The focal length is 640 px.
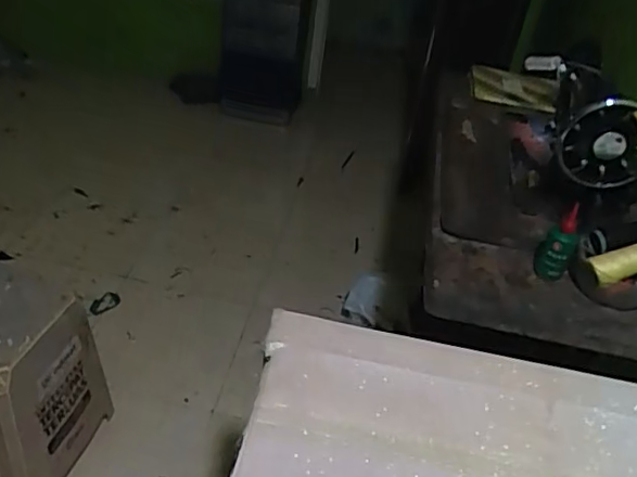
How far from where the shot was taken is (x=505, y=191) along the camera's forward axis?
3.661 feet

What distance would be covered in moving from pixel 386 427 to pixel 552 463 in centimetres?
17.8

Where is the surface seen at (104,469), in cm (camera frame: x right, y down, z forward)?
(-49.4, 53.6, 145.2)

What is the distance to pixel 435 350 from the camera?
0.789m

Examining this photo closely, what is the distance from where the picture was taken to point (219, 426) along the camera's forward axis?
160.1 centimetres

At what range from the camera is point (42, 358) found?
4.081ft

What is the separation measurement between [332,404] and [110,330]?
1.216 m

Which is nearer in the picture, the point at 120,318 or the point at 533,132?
the point at 533,132

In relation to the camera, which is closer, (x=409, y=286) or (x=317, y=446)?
(x=317, y=446)

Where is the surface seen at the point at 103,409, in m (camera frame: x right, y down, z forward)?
(-0.531, 0.422, 1.552)

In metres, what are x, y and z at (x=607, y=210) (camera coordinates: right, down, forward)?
(0.456, -0.044, 1.032)

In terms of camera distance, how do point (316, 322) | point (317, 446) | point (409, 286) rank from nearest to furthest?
point (317, 446)
point (316, 322)
point (409, 286)

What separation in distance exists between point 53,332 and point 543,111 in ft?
3.650

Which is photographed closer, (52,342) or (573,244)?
(573,244)

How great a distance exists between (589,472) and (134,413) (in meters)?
1.193

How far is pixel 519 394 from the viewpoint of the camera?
74.6cm

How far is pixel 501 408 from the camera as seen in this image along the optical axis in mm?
731

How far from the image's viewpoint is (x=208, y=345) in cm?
181.4

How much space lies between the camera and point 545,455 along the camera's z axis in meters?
0.694

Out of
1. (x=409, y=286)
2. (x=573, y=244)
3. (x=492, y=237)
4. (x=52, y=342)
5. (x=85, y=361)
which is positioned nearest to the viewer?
(x=573, y=244)

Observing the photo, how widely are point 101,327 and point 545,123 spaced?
125.9 cm

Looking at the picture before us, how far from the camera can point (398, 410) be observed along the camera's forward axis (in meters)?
0.712

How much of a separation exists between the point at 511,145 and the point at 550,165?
0.459 feet
